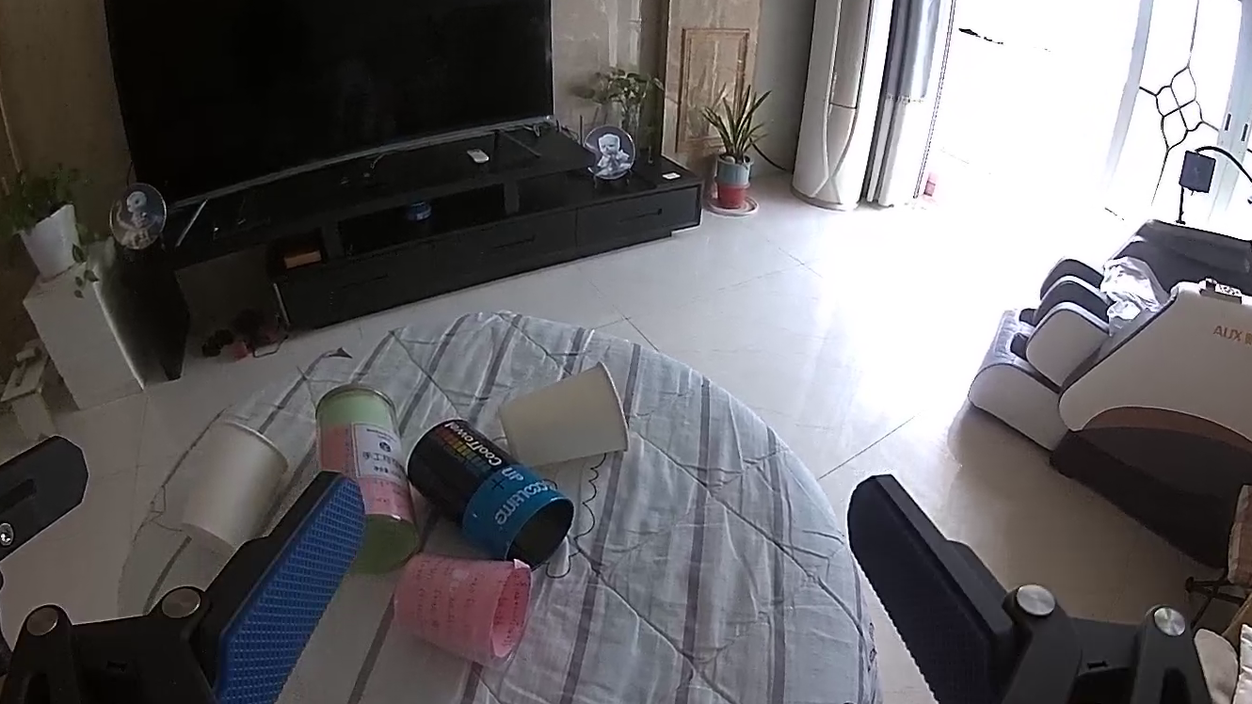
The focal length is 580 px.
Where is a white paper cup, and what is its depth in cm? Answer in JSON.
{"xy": [573, 420], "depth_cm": 43.2}
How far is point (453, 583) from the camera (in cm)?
30.2
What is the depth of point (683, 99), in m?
2.310
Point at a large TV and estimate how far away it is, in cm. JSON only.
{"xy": [328, 33], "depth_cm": 145.5}
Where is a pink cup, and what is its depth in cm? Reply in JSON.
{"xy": [469, 607], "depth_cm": 29.2}
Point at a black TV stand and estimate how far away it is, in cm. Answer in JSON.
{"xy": [359, 237], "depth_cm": 172.5}
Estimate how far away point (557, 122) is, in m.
2.184
